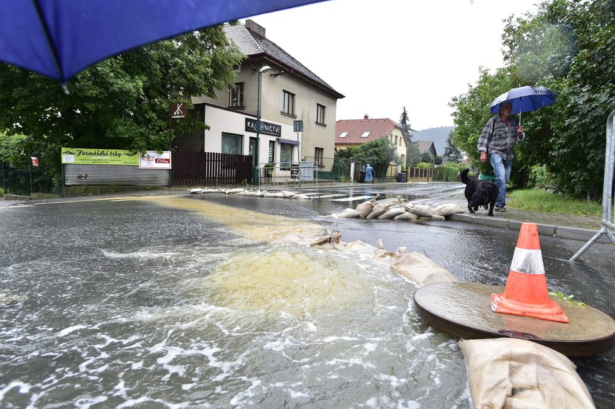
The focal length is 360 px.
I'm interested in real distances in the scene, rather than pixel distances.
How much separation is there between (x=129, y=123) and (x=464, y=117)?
15.6 m

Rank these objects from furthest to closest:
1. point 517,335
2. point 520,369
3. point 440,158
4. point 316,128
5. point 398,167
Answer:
point 440,158
point 398,167
point 316,128
point 517,335
point 520,369

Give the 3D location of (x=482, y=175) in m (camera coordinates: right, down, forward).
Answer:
(3.96, -0.66, 8.18)

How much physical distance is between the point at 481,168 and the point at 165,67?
50.1 ft

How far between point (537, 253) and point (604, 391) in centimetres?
90

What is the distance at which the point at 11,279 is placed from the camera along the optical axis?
10.1 feet

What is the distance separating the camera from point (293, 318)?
236cm

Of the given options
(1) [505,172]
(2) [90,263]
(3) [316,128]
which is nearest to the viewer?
(2) [90,263]

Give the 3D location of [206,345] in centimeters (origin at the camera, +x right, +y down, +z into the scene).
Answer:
(-57, 79, 202)

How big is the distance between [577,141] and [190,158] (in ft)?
45.8

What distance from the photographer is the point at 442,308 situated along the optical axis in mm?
2307

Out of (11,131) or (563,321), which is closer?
(563,321)

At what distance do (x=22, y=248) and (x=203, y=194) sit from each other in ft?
27.9

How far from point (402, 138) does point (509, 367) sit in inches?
2165

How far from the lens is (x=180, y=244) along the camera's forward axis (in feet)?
14.6

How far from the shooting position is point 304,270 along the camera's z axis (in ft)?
10.8

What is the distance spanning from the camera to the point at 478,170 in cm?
1969

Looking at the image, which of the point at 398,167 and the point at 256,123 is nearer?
the point at 256,123

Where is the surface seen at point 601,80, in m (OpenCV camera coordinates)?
(6.14, -2.58, 7.53)

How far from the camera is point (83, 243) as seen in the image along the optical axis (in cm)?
446

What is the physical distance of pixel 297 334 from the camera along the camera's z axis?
84.3 inches

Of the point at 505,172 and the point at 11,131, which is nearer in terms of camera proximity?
the point at 505,172

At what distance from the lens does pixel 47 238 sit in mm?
4723
